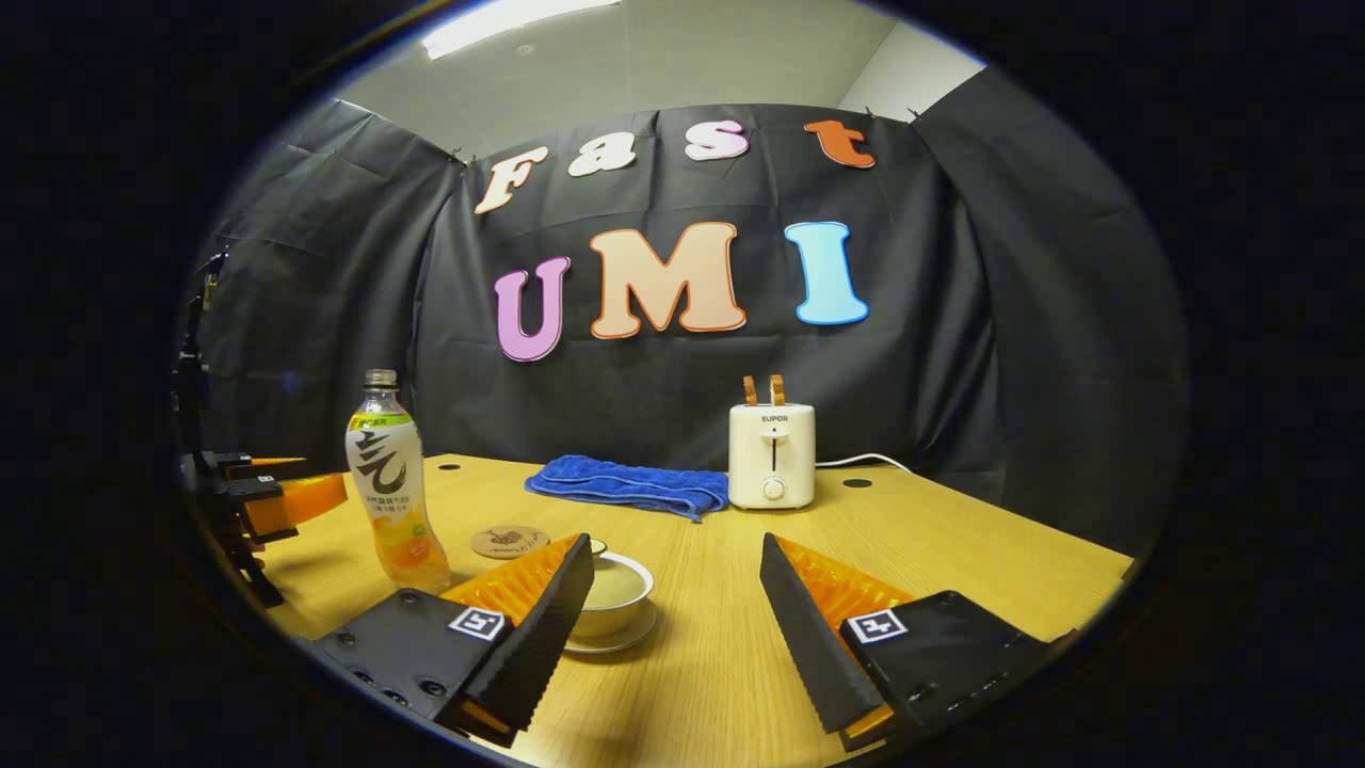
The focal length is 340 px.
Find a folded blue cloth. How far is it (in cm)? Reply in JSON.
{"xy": [624, 485], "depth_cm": 49.1}
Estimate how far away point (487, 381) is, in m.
0.842
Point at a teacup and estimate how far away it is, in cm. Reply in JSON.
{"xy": [619, 589], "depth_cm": 17.6}
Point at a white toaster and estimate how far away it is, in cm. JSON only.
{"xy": [772, 456], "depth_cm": 42.7}
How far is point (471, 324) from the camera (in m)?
0.871
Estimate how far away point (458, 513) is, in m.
0.370
